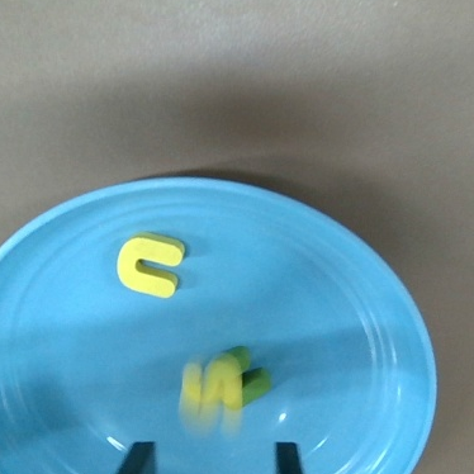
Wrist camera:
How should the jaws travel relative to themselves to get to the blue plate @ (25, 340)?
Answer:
8.1 centimeters to the left, 3.5 centimeters up, 4.4 centimeters forward
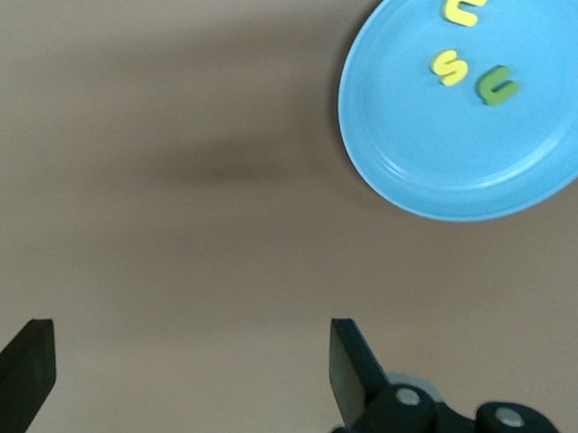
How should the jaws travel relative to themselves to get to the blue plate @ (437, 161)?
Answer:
17.3 centimeters to the right, 3.9 centimeters up, 19.5 centimeters forward
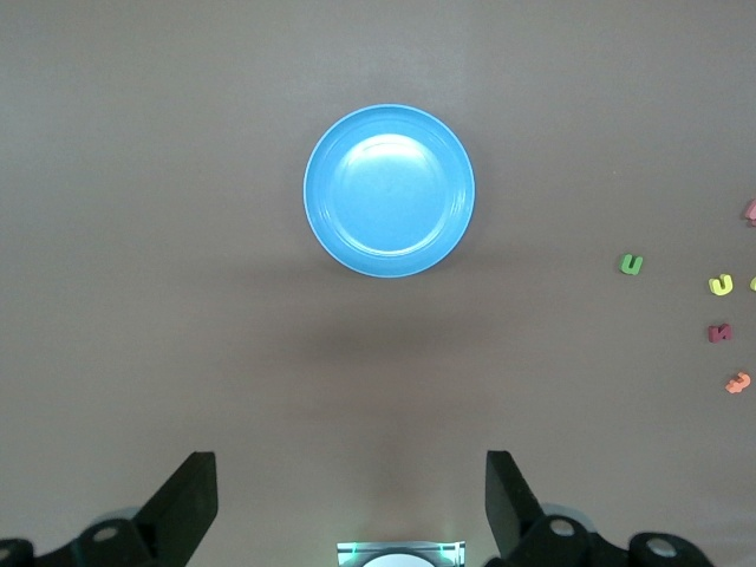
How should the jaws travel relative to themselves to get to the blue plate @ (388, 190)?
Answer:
1.7 centimeters to the right, 14.4 centimeters up, 39.1 centimeters forward
